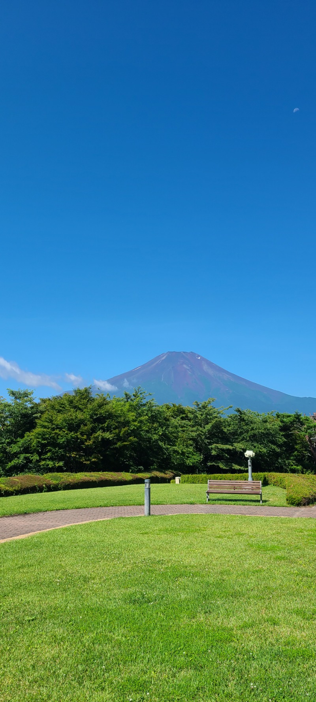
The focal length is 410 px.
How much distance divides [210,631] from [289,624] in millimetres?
826

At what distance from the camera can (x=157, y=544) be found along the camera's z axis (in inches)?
285

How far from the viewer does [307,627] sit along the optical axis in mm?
3887

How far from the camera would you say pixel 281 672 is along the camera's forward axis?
10.4 feet

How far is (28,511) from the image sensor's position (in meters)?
12.6

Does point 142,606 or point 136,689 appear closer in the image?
point 136,689

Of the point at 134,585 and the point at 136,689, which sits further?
the point at 134,585

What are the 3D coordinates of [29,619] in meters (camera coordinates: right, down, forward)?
(-1.29, 2.69, 4.06)

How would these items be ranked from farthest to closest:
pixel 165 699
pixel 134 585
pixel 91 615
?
1. pixel 134 585
2. pixel 91 615
3. pixel 165 699

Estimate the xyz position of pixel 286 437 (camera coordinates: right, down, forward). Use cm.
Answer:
(1303, 876, 4094)

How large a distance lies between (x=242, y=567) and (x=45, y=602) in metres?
2.75

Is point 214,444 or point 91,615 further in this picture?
point 214,444

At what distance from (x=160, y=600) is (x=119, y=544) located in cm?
287

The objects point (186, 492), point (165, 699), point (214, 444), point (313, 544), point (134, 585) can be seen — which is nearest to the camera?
point (165, 699)

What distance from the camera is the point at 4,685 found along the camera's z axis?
302 cm

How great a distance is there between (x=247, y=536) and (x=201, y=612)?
4068 mm

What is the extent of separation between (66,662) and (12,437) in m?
29.6

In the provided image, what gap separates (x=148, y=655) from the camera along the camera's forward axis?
3357 mm

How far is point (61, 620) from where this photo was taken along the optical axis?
13.1 feet

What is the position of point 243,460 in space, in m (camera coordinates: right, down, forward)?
(7.98, 10.18, 37.62)

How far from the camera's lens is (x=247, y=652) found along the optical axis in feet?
11.2

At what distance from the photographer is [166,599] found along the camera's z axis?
4.52 m

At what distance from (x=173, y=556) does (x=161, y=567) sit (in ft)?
2.14
